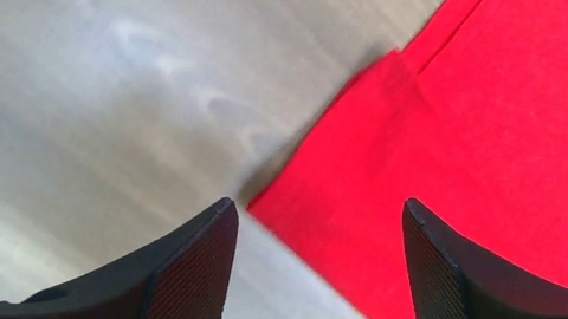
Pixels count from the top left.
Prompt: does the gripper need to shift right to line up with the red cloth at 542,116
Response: Yes

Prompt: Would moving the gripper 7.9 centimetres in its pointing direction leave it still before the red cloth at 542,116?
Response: Yes

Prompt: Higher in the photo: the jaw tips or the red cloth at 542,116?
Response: The red cloth at 542,116

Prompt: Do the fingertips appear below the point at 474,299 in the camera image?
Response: No

